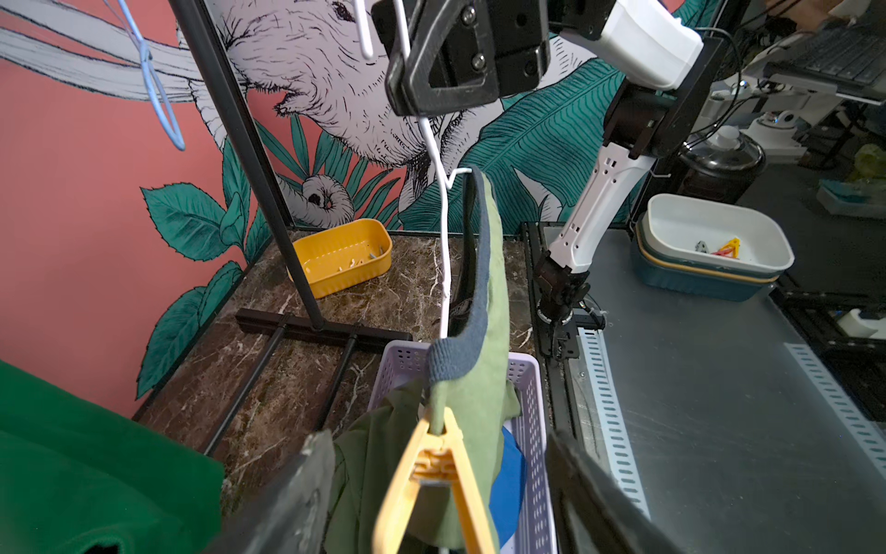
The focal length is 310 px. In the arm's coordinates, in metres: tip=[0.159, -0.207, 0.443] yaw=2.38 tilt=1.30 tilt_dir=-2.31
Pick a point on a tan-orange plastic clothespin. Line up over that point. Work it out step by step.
Tan-orange plastic clothespin: pixel (433, 475)
Going straight down, the gripper lands at: (438, 458)
Error right in the image ~ -0.002 m
Error up in the image ~ -0.004 m
Image right, in the arm's axes = (cos(yaw), sin(yaw)) = (cos(2.38), sin(2.38)) = (-0.724, 0.690)
Image up, in the arm's axes = (-sin(yaw), cos(yaw)) = (-0.690, -0.724)
Move = error right * image right + error up * image up = -0.002 * (-0.724, 0.690) + (-0.004) * (-0.690, -0.724) = (0.004, 0.002) m
New position = tip + move = (0.159, -0.207) + (0.004, 0.002) = (0.163, -0.205) m
Length of the move = sqrt(0.004**2 + 0.002**2) = 0.004 m
Lined up before the move (within 0.02 m)? 0.004 < 0.02, so yes
